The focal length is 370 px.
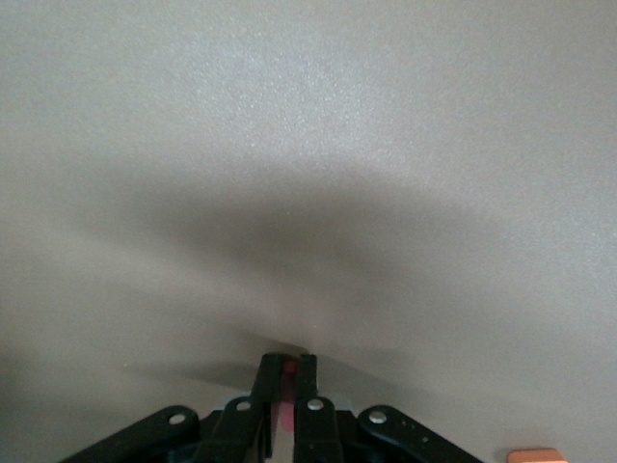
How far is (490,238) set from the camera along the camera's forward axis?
0.150 m

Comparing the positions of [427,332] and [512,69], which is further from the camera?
[427,332]

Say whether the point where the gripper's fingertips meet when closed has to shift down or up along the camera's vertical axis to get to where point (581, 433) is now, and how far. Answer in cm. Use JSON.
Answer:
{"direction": "down", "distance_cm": 2.9}

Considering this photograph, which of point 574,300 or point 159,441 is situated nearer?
point 159,441

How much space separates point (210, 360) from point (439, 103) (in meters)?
0.137

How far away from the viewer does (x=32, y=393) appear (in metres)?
0.157

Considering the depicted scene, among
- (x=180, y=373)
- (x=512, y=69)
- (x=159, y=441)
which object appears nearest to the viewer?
(x=159, y=441)

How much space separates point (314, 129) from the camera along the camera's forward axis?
0.139 meters

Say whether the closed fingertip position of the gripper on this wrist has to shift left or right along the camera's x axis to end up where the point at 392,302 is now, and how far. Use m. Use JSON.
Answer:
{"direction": "right", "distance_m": 0.044}

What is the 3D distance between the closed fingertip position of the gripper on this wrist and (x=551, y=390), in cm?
11.8

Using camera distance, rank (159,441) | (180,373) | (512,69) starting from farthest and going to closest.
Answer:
(180,373), (512,69), (159,441)

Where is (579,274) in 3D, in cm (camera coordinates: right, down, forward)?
(11.2, 1.6, 15.5)

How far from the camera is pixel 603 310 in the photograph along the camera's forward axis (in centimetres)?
15.9

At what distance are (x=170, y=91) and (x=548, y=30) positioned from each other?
139mm

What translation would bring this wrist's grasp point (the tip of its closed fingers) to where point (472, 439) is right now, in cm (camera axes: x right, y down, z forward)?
(8.4, 3.1, 0.5)

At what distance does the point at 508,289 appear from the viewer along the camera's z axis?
155mm

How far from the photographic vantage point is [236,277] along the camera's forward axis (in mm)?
149

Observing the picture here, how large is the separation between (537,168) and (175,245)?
145 millimetres

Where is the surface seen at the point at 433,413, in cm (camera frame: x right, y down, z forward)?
(5.4, 7.9, 16.6)

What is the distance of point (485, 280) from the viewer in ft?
0.505

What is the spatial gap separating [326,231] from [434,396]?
0.293ft

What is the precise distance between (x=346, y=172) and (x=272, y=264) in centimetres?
4.6

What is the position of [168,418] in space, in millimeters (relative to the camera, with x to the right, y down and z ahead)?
(-42, 53, 108)

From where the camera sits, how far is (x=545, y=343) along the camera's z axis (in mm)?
161

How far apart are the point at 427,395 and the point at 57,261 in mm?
164

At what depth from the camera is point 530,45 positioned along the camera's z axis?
13.6cm

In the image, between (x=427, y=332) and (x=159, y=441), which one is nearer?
(x=159, y=441)
